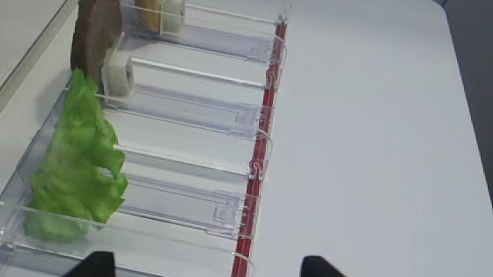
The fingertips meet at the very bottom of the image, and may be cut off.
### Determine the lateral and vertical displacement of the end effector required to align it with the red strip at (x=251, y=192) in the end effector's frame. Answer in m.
0.033 m right, 0.066 m down.

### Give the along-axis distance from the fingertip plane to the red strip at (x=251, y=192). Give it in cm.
Approximately 22.3 cm.

